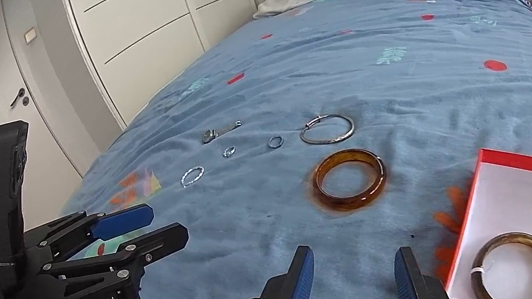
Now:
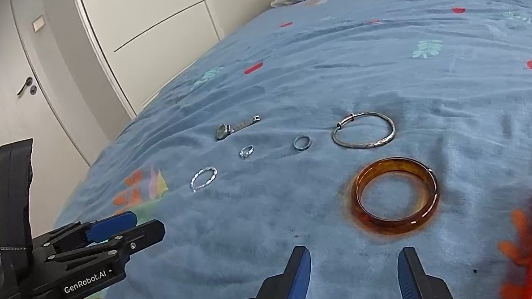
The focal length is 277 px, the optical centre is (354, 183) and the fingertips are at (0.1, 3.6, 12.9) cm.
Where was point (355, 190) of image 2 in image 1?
[316, 177]
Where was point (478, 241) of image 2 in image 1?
[415, 213]
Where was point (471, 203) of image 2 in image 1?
[412, 183]
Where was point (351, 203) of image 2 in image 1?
[313, 187]
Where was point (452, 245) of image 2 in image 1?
[393, 216]
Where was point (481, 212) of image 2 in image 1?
[421, 190]
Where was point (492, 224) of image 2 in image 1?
[430, 199]
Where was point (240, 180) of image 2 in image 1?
[224, 175]
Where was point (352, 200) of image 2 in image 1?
[314, 185]
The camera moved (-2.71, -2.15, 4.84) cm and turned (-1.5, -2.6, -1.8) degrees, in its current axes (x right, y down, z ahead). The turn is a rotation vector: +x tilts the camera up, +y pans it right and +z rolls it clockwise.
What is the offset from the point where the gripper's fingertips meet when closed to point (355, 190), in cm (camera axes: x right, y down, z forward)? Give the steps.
In image 1: (316, 177)
Lens distortion: small
With the camera's turn undone = (316, 177) rotated by (1.5, 2.6, 1.8) degrees = (329, 169)
Parallax in x = 329 - 355 = -26 px
Pixels from centre = 329 - 354 = -25 px
Depth = (focal length * move right - pixels from centre * move ahead) / parallax = (277 * (-2.71) - (-25) * 4.84) / (-26) = (-750.67 - (-121)) / (-26) = -629.67 / (-26) = 24.2 cm
Right of the camera = (x - centre x) * depth / focal length = (355 - 354) * 24.2 / 277 = 0.1 cm
Down from the camera = (y - centre y) * depth / focal length = (190 - 183) * 24.2 / 277 = 0.6 cm
Offset = (right, down, depth) - fingertips = (0.1, 0.6, 24.2) - (0.1, 3.6, 12.9) = (0.0, -3.0, 11.3) cm
Between the fingers? no
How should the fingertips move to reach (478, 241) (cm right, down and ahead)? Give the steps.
In image 1: (415, 213)
Lens distortion: too large to triangulate
Estimated depth ~ 18.6 cm
Right of the camera ~ 9.1 cm
Down from the camera ~ 4.3 cm
Offset = (right, down, depth) - fingertips = (9.1, 4.3, 18.6) - (0.1, 3.6, 12.9) = (9.0, 0.7, 5.7) cm
Between the fingers? no
